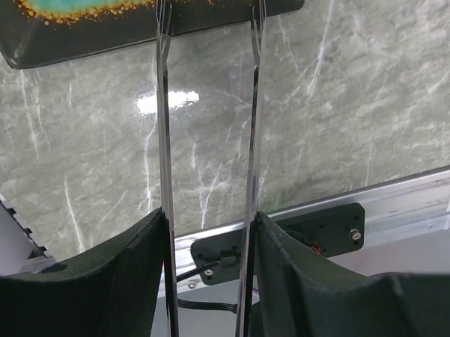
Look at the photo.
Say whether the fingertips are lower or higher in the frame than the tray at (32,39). Lower
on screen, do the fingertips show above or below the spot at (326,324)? Above
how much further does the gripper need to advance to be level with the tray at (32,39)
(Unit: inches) 4.5 in
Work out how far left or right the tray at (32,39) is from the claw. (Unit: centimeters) Left by 12.3 cm
